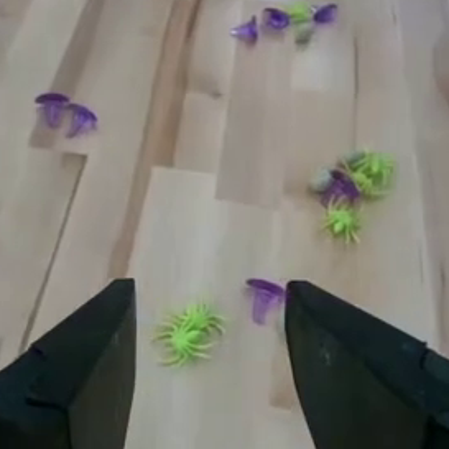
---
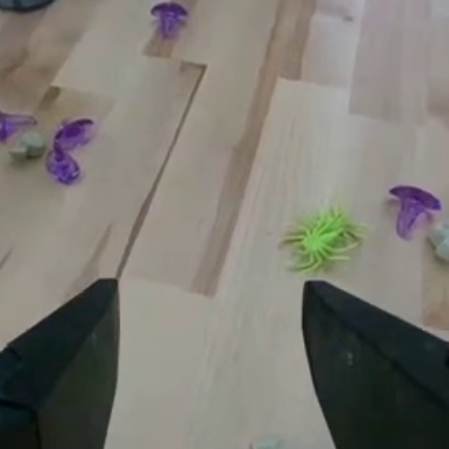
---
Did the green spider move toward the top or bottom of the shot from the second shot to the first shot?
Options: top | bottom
bottom
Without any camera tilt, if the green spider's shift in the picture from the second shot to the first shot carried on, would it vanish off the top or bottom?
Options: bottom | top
bottom
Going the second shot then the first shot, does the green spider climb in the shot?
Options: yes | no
no
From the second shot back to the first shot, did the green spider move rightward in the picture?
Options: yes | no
no
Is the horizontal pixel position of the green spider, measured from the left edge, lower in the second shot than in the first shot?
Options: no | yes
no
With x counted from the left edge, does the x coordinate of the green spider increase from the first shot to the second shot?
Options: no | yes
yes
